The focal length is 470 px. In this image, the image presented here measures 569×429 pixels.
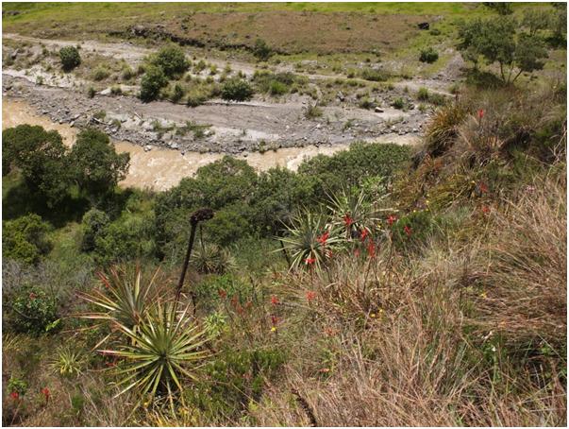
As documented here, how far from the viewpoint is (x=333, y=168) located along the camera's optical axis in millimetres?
18500

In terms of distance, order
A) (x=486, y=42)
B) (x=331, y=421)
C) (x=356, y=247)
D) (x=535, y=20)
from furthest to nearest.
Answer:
(x=535, y=20), (x=486, y=42), (x=356, y=247), (x=331, y=421)

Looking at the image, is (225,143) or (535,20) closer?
(225,143)

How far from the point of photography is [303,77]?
1353 inches

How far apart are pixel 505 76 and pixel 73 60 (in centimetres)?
3447

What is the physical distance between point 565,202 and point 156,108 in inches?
1142

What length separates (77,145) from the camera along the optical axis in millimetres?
23047

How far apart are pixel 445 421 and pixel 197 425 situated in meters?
2.64

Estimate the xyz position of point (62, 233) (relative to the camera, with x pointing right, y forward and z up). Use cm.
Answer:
(-1025, 2192, -89)

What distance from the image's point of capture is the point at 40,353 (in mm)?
8953

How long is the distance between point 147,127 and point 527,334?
2686 cm

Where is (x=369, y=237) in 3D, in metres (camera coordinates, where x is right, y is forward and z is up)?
(1.48, 8.26, -0.40)

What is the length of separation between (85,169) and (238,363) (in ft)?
64.0

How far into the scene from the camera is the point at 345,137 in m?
25.5

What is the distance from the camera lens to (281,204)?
17.1 m

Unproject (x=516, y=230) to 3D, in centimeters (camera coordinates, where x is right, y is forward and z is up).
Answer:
(296, 604, -20)

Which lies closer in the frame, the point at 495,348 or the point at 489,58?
the point at 495,348

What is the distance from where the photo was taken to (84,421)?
5840mm

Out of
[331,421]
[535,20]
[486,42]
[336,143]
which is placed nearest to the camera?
[331,421]

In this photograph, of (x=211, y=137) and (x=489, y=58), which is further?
(x=489, y=58)

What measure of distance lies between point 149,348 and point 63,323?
5.27m

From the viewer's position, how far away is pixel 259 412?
16.5 feet

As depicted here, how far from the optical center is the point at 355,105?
29.5 metres
